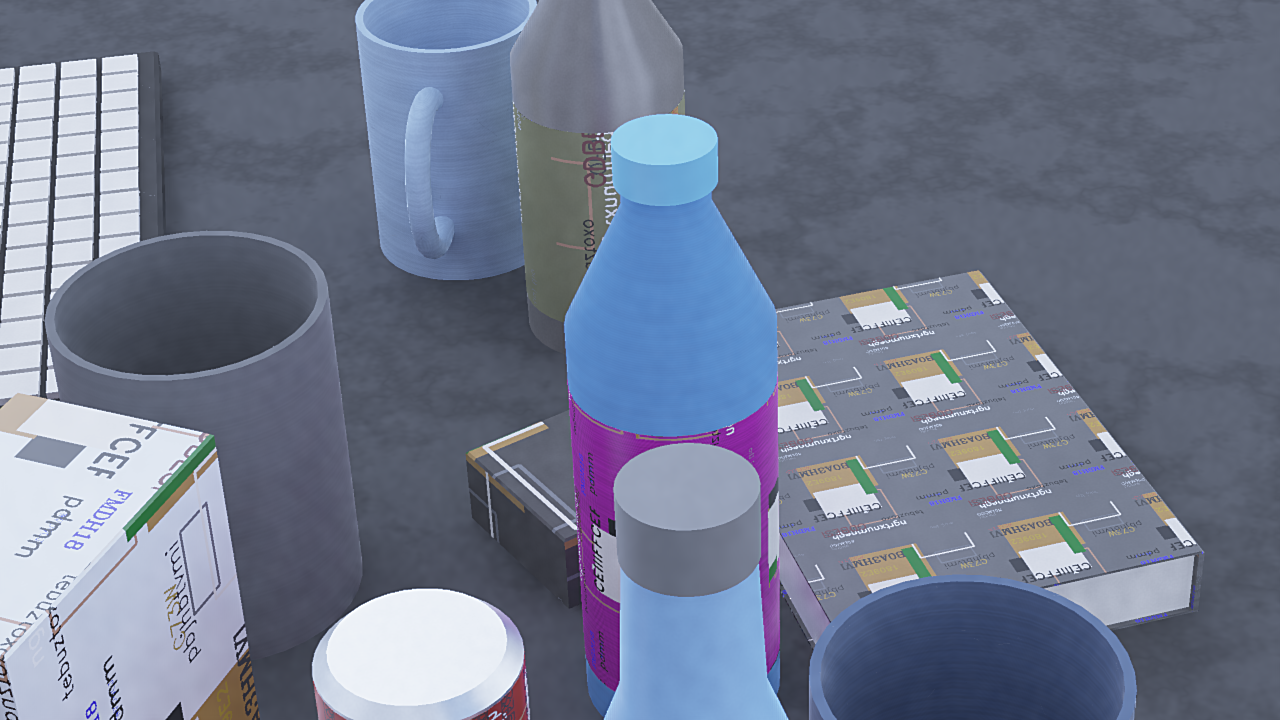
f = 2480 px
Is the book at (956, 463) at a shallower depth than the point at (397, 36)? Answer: Yes
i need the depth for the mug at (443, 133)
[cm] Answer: 98.0 cm
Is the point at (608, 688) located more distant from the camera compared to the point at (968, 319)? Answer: No
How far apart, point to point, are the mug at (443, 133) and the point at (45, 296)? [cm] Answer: 17.3 cm
